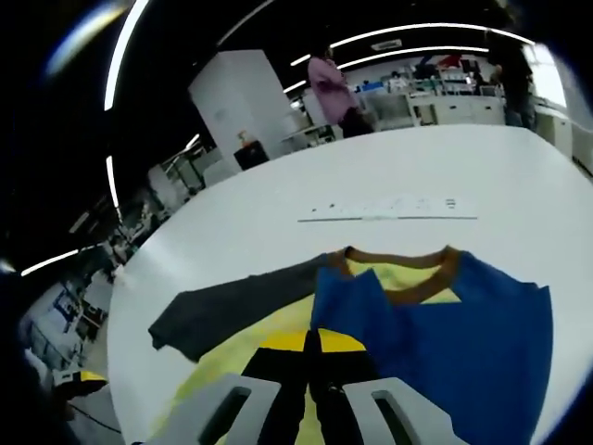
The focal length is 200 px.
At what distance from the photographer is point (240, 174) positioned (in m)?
1.184

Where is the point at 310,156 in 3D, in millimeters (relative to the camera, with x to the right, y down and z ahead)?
(14, -342, 757)

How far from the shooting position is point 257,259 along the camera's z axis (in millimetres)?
309

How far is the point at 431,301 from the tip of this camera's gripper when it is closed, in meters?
0.095

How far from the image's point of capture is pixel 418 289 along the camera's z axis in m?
0.152

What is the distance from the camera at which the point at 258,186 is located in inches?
26.73

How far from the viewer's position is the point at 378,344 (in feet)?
0.412

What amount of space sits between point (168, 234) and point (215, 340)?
93.6 cm

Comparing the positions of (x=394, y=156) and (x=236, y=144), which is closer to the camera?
(x=394, y=156)

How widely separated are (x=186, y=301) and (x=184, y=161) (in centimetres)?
534.3

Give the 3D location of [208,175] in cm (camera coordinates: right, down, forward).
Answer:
(-89.5, -58.0, 156.3)

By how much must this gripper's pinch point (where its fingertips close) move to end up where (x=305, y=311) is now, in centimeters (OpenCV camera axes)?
(-1.3, 1.7, 6.1)

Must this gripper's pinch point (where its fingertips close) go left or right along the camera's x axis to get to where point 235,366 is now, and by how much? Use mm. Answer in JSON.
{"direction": "left", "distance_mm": 84}

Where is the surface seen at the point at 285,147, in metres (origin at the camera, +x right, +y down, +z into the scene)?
(-0.319, -1.355, 2.677)

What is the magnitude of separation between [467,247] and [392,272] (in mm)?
93

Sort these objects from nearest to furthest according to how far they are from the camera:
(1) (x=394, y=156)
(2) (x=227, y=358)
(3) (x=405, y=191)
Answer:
(2) (x=227, y=358) → (3) (x=405, y=191) → (1) (x=394, y=156)

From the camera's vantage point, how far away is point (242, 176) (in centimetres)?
109.3

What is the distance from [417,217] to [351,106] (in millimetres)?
1467

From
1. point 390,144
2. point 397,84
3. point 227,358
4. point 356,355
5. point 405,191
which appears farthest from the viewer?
point 397,84

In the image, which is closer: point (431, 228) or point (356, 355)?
point (356, 355)

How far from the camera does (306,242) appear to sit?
11.44 inches

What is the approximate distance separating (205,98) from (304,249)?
3348mm

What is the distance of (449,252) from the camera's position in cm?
16.1

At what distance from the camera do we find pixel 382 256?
202 mm

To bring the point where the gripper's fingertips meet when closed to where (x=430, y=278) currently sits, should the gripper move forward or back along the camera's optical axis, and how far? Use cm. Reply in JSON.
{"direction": "forward", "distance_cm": 2.7}

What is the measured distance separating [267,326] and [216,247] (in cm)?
29.6
